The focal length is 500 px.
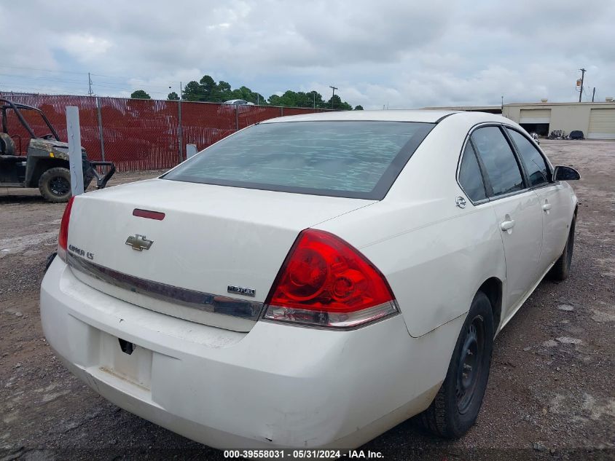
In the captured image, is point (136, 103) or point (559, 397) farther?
point (136, 103)

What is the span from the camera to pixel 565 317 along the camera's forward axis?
3.91 m

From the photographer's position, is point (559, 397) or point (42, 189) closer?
point (559, 397)

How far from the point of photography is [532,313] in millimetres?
4005

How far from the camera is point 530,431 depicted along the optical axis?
8.06ft

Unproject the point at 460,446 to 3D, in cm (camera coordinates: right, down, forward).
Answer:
(72, 101, 235)

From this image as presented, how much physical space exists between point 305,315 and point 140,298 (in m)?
0.73

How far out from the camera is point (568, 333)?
3.60 m

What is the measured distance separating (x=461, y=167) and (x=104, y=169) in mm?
13671

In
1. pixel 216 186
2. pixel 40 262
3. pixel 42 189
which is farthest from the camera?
pixel 42 189

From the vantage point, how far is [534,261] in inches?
131

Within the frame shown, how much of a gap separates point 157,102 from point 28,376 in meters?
14.4

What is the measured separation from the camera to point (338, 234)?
1711 millimetres

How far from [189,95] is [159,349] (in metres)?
56.0

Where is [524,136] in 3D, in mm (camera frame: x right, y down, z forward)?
(1647, -714, 3788)

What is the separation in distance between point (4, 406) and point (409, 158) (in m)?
2.48

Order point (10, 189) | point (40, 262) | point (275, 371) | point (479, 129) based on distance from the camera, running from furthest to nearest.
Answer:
point (10, 189) → point (40, 262) → point (479, 129) → point (275, 371)

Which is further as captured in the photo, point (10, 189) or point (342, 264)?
point (10, 189)

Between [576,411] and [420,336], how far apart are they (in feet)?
4.51

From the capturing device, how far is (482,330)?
249 centimetres

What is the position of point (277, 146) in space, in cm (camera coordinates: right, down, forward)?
(-17, -47, 280)

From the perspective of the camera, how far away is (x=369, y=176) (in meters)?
2.22

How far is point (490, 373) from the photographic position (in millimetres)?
3030
